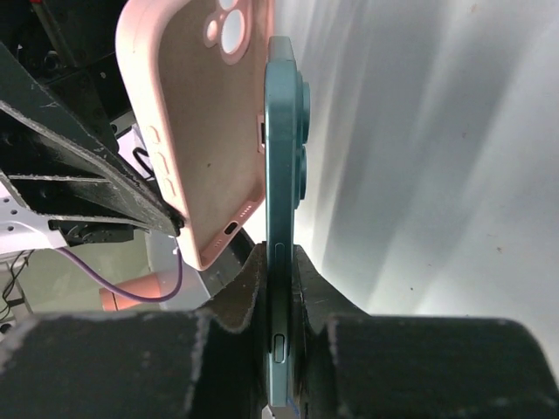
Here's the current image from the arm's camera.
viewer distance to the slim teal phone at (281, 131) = 8.3 centimeters
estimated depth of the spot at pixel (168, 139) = 12.3 centimeters
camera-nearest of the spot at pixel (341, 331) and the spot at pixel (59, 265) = the spot at pixel (341, 331)
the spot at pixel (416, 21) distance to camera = 12.8 centimeters
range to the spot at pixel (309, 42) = 18.3 centimeters
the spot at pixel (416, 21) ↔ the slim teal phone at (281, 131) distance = 8.6 centimeters
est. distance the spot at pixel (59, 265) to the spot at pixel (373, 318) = 302.4 centimeters
